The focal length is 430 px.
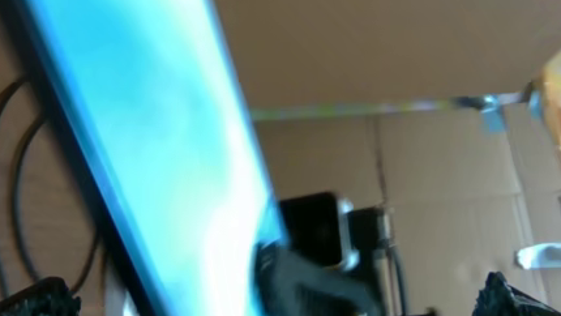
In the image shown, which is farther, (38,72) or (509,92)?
(509,92)

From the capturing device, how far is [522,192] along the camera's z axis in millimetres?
955

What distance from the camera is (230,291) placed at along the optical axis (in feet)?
0.366

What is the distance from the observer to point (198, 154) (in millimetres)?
107

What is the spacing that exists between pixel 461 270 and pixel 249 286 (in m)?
0.910

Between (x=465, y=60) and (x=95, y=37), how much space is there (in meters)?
0.824

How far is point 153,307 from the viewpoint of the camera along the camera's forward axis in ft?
0.275

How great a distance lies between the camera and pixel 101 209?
78 millimetres

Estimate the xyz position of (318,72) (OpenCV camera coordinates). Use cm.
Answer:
(7.3, -16.1, 79.9)

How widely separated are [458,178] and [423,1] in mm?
486

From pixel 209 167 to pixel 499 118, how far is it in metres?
1.044

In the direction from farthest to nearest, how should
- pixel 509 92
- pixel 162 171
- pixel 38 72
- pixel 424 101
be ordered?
pixel 424 101
pixel 509 92
pixel 162 171
pixel 38 72

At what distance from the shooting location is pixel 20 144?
35.7 cm

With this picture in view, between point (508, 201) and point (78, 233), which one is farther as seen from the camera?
point (508, 201)

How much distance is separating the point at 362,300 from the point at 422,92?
2.646ft

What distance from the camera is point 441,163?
3.202 ft

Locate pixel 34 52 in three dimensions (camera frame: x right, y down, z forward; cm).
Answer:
(-4.1, -1.7, 6.9)

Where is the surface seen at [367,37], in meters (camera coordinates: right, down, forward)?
(0.143, -0.199, 0.694)

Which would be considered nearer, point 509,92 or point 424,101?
point 509,92

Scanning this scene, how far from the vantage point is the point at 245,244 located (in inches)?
4.94

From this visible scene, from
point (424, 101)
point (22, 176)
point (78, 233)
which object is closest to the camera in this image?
point (22, 176)

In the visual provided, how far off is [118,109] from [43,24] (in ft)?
0.064

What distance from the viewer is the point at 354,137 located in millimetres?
997
